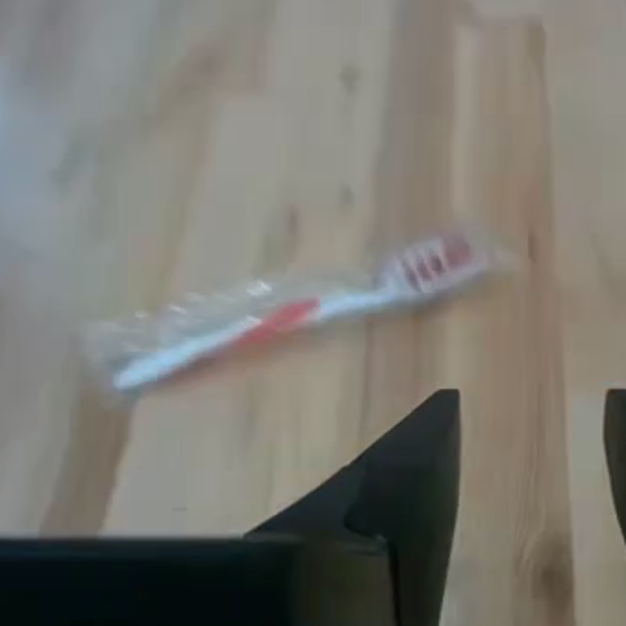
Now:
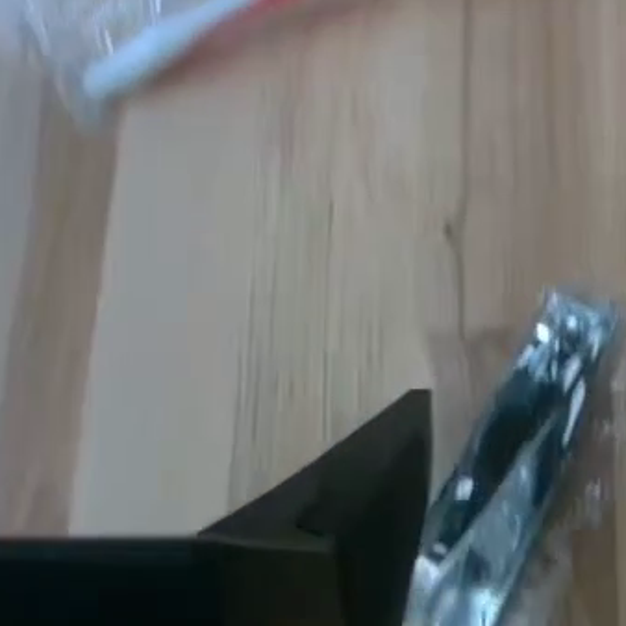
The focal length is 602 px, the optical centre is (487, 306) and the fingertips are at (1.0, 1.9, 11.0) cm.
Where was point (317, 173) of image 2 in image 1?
[264, 453]
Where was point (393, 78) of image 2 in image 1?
[319, 392]
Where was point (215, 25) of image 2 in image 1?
[210, 350]
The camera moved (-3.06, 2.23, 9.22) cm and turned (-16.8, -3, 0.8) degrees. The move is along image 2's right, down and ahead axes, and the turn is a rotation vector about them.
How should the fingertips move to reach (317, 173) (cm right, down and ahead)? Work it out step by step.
Same point in image 1: (264, 453)
Lens distortion: small
Without the rotation = (264, 453) rotated by (16.8, 3, -0.8) degrees = (306, 275)
Parallax in y = 275 - 173 = 102 px
Pixels from centre = 275 - 306 = -31 px
Depth = (focal length · move down - pixels from centre · move ahead) / parallax = (602 · 2.23 - (-31) · 9.22) / 102 = (1342.46 - (-285.82)) / 102 = 1628.28 / 102 = 16.0 cm
Right of the camera = (x - centre x) · depth / focal length = (317 - 487) · 16.0 / 602 = -4.5 cm
Down from the camera = (y - centre y) · depth / focal length = (173 - 306) · 16.0 / 602 = -3.5 cm
From the fingertips = (right, down, depth) - fingertips = (-4.5, -3.5, 16.0) - (1.0, 1.9, 11.0) = (-5.5, -5.4, 5.0) cm
If I closed now, would that point be between the fingertips? no
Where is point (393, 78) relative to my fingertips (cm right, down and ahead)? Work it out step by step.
Same point in image 1: (319, 392)
Lens distortion: small
Without the rotation = (319, 392) rotated by (16.8, 3, -0.8) degrees = (353, 216)
Parallax in y = 216 - 78 = 138 px
Pixels from centre = 216 - 306 = -90 px
Depth = (focal length · move down - pixels from centre · move ahead) / parallax = (602 · 2.23 - (-90) · 9.22) / 138 = (1342.46 - (-829.8)) / 138 = 2172.26 / 138 = 15.7 cm
Right of the camera = (x - centre x) · depth / focal length = (393 - 487) · 15.7 / 602 = -2.5 cm
Down from the camera = (y - centre y) · depth / focal length = (78 - 306) · 15.7 / 602 = -5.9 cm
From the fingertips = (right, down, depth) - fingertips = (-2.5, -5.9, 15.7) - (1.0, 1.9, 11.0) = (-3.5, -7.8, 4.7) cm
If I closed now, would that point be between the fingertips? no
